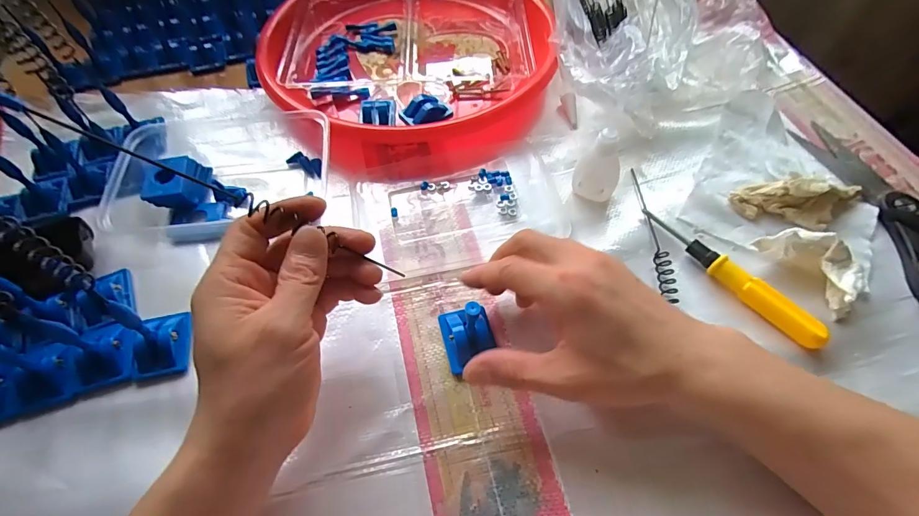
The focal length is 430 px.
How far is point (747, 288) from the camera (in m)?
0.307
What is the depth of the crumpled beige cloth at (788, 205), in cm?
33.6
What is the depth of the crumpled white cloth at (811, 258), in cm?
30.5
